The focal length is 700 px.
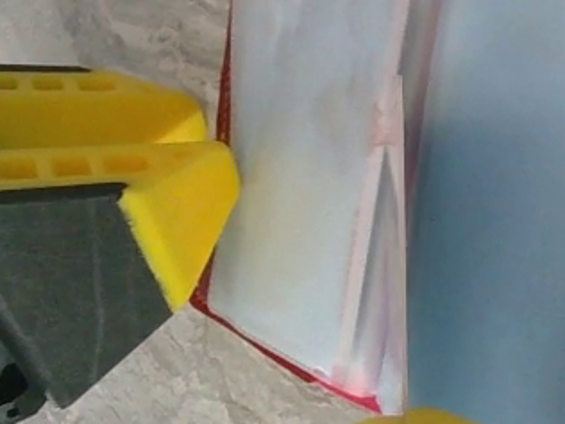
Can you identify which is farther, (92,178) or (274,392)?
(274,392)

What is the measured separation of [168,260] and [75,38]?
148 mm

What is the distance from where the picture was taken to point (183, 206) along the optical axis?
16.9 centimetres

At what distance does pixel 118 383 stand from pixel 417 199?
0.17 m

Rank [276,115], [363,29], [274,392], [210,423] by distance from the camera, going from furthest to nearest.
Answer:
[210,423], [274,392], [276,115], [363,29]

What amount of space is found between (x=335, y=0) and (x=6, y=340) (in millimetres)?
105

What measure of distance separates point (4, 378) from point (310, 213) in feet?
0.27

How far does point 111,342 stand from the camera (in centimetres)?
17.1

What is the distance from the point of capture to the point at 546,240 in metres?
0.12

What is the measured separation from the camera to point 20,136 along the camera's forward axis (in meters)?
0.20

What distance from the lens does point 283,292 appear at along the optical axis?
0.569 feet

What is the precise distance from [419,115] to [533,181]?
0.102 feet

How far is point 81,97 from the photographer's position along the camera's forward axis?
0.20m

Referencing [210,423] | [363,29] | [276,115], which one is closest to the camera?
[363,29]

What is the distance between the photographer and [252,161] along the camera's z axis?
0.604 feet

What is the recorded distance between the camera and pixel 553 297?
0.375 ft

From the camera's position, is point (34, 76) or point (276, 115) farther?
point (34, 76)

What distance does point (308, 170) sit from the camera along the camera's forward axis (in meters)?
0.17

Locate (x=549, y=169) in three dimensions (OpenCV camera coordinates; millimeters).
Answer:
(45, -7, 113)

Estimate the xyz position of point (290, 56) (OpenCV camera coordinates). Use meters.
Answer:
(0.002, -0.038, 0.173)

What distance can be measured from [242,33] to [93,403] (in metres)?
0.16

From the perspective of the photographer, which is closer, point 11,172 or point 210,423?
point 11,172

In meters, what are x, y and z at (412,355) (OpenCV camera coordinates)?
(0.026, 0.028, 0.137)
